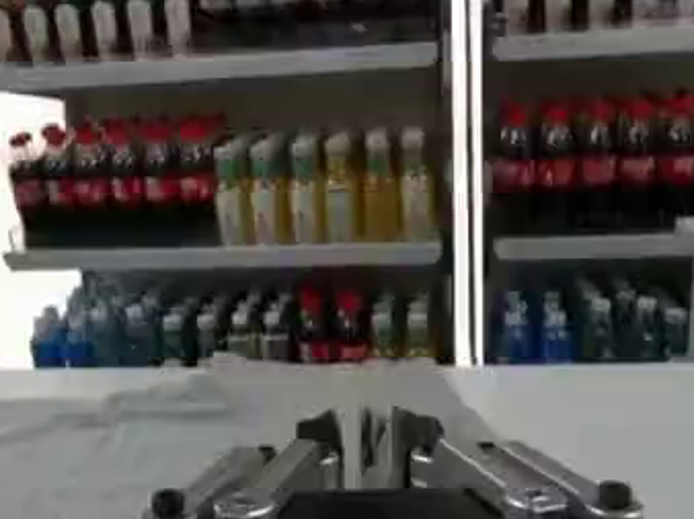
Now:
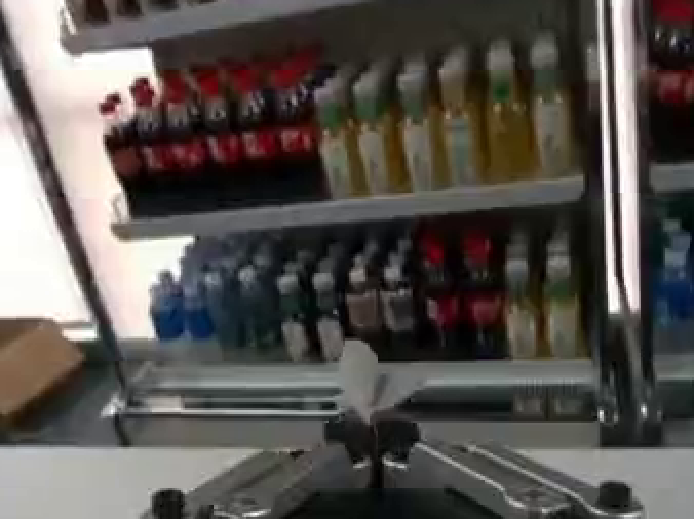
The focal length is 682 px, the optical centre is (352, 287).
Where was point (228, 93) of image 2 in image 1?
[136, 143]
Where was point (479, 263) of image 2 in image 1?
[350, 314]
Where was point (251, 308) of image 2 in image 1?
[134, 343]
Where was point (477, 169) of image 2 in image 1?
[353, 229]
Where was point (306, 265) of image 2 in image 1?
[191, 308]
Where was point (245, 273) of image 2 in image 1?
[132, 311]
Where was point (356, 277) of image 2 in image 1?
[238, 321]
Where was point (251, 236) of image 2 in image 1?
[139, 282]
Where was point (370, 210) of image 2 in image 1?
[256, 258]
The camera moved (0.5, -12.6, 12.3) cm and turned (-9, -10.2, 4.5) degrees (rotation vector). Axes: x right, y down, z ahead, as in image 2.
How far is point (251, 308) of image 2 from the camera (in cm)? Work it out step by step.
Same point in image 1: (134, 343)
Lens distortion: small
Without the rotation = (134, 343) rotated by (9, 10.2, -4.5) degrees = (263, 247)
Parallax in y = 247 − 308 = -61 px
Pixels from centre = 247 − 287 = -40 px
Depth = (focal length × move down − pixels from centre × move ahead) ÷ parallax = (682 × (-12.6) − (-40) × 12.3) ÷ (-61) = (-8593.2 − (-492)) ÷ (-61) = -8101.2 ÷ (-61) = 132.8 cm
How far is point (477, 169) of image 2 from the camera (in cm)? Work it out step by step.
Same point in image 1: (353, 229)
Lens distortion: small
Without the rotation = (353, 229) rotated by (9, 10.2, -4.5) degrees = (468, 112)
Parallax in y = 112 − 169 = -57 px
Pixels from centre = 112 − 287 = -175 px
Depth = (focal length × move down − pixels from centre × move ahead) ÷ parallax = (682 × (-12.6) − (-175) × 12.3) ÷ (-57) = (-8593.2 − (-2152.5)) ÷ (-57) = -6440.7 ÷ (-57) = 113.0 cm
